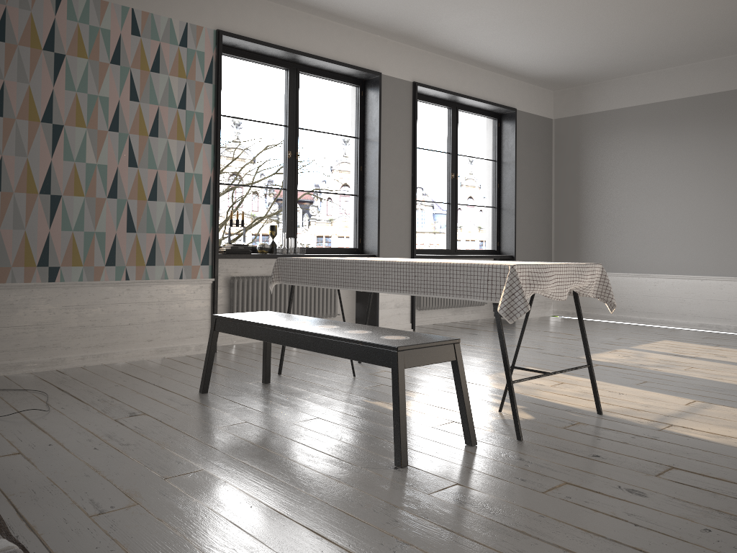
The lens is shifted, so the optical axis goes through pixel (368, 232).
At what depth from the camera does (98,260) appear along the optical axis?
4.57 meters

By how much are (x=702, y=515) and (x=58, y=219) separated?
4097mm

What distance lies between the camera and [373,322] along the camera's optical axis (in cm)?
635

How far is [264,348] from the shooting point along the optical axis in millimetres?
3932

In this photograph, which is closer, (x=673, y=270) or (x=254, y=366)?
(x=254, y=366)

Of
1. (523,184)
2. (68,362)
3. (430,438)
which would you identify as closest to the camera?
(430,438)

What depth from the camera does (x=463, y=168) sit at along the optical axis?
55.3m

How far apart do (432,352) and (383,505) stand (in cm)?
74

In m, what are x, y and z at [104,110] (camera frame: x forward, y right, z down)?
(4.60, -1.91, -0.88)

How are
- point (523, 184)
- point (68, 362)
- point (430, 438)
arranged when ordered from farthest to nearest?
point (523, 184)
point (68, 362)
point (430, 438)

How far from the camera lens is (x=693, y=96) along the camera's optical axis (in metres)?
7.21

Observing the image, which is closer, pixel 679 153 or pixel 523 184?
pixel 679 153

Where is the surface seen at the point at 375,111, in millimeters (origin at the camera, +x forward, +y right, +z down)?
(6408, 69, -1217)

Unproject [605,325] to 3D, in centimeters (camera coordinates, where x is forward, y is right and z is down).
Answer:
(733, 273, 107)

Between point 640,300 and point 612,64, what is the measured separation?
2788 mm

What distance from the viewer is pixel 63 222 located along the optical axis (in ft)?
14.5

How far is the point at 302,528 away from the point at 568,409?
77.2 inches

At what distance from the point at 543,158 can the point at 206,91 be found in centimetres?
486

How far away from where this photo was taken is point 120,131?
184 inches

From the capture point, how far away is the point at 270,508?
6.80 feet

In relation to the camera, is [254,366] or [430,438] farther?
[254,366]

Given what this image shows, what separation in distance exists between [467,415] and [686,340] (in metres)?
4.30

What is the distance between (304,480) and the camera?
2.32m
